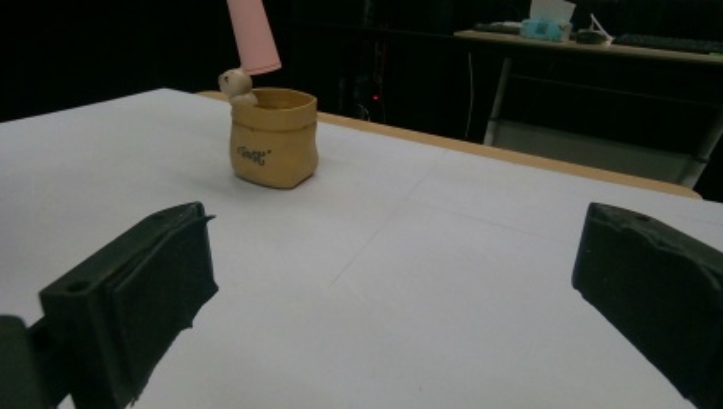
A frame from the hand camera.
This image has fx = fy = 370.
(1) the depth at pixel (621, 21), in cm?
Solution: The camera is 151.1 centimeters from pixel (621, 21).
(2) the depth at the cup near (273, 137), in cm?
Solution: The camera is 31.9 centimeters from the cup near (273, 137).
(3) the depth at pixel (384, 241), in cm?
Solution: The camera is 28.2 centimeters from pixel (384, 241).
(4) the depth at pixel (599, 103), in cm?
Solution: The camera is 142.9 centimeters from pixel (599, 103).
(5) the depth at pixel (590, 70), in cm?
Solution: The camera is 140.4 centimeters from pixel (590, 70).
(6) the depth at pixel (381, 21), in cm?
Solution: The camera is 186.2 centimeters from pixel (381, 21).
